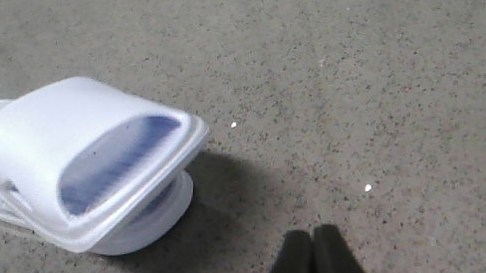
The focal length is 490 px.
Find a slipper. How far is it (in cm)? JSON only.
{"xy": [89, 156], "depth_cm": 24.9}
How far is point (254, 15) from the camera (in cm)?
51.8
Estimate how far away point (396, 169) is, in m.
0.33
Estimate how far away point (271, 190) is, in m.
0.34
